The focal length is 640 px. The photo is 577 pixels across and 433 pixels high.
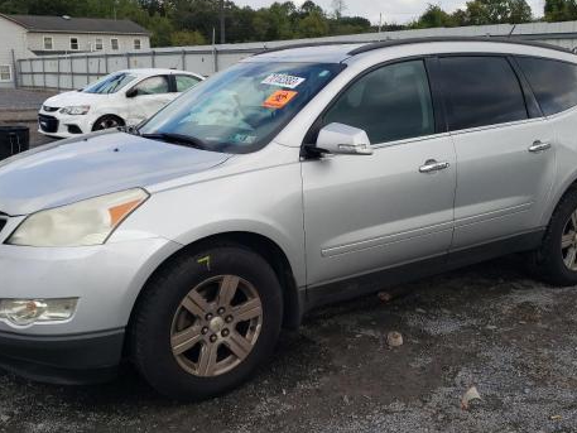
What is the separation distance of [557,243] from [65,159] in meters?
3.39

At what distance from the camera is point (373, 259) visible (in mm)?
3689

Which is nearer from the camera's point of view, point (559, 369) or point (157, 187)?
point (157, 187)

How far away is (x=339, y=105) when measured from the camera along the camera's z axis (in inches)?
140

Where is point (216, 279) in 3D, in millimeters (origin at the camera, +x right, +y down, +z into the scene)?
(-344, 302, 3075)

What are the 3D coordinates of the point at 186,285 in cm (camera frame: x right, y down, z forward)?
(-47, 32, 295)

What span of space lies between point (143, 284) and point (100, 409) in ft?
2.51

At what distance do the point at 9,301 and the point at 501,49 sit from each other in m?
3.54

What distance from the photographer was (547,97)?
459 centimetres

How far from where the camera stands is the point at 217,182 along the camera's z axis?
3.10 m

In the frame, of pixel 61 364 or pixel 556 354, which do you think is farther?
pixel 556 354

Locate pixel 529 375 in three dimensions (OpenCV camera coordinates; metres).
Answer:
(1.30, 0.86, 3.49)

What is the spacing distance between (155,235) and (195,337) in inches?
21.7

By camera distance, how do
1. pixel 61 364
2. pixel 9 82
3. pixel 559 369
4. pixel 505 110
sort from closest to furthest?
pixel 61 364, pixel 559 369, pixel 505 110, pixel 9 82

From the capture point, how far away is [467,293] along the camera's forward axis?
475 centimetres

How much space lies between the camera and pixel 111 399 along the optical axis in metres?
3.24

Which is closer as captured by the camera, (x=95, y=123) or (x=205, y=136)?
(x=205, y=136)

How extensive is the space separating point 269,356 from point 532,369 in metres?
1.45

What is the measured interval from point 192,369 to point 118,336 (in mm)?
435

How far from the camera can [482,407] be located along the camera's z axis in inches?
125

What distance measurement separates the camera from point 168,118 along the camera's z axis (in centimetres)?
420

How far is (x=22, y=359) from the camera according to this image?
2830 mm

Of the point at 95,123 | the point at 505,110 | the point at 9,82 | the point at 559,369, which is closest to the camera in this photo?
the point at 559,369
